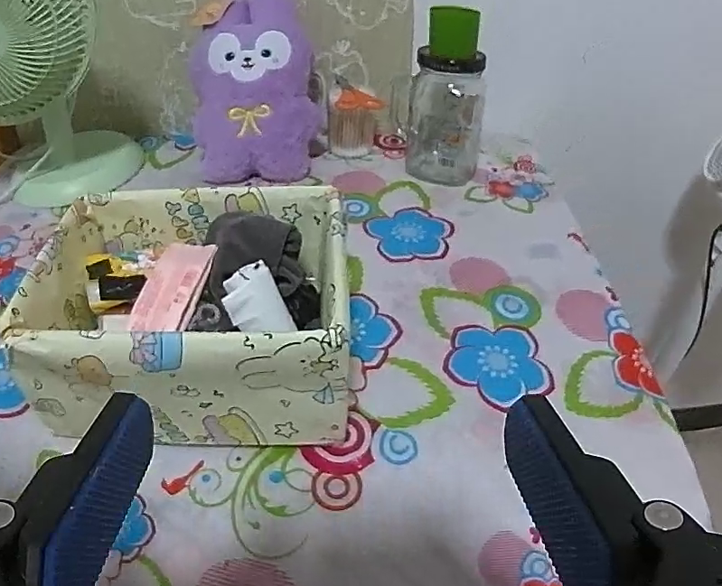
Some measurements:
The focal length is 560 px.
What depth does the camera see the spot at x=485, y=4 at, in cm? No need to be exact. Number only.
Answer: 60
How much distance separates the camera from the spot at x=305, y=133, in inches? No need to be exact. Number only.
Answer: 23
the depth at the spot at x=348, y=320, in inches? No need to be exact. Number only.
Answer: 11
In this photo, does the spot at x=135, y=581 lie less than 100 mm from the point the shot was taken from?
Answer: No
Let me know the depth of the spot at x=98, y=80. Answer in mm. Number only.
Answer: 641
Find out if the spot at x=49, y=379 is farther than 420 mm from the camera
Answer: No
